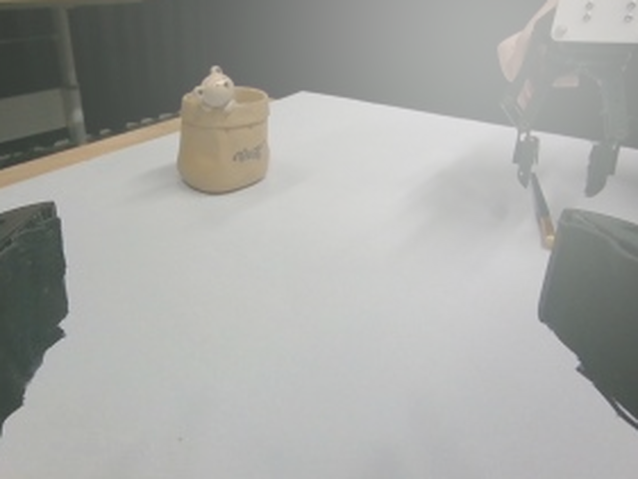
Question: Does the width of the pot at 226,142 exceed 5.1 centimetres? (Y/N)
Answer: Y.

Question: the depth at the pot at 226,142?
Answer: 42.1 centimetres.

